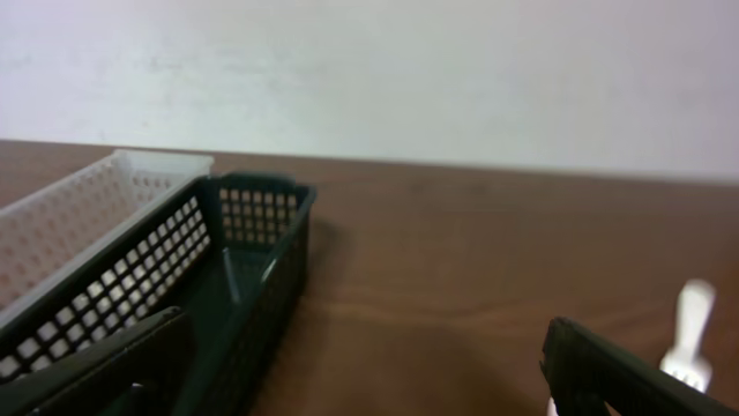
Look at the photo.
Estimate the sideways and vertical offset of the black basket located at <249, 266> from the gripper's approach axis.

left: 4.7 in / down: 5.6 in

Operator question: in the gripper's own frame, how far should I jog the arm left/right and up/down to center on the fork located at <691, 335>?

right: 10.8 in / down: 6.3 in

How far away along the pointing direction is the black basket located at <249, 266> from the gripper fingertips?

9.8 in

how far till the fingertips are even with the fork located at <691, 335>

6.7 in

